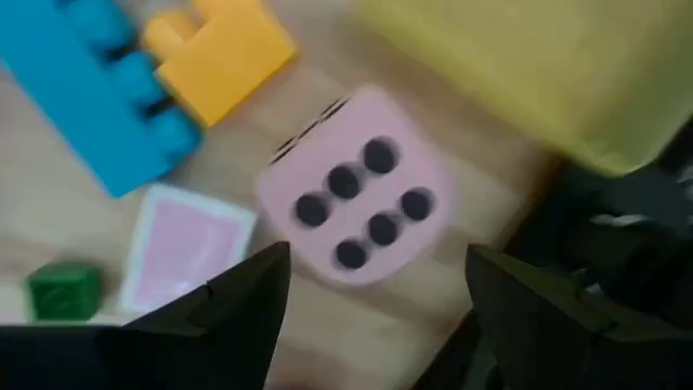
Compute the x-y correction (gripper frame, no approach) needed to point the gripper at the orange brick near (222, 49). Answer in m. left by 0.074 m / up by 0.063 m
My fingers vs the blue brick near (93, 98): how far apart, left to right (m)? left by 0.139 m
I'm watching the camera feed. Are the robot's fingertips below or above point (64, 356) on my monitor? above
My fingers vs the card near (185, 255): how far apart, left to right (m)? left by 0.112 m
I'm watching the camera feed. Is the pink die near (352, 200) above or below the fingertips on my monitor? above
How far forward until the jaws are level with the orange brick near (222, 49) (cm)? ~9.8 cm
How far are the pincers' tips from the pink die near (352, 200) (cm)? ~5.4 cm
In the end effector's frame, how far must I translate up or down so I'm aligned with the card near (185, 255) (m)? down by 0.057 m
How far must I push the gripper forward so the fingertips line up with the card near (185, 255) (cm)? ~9.9 cm
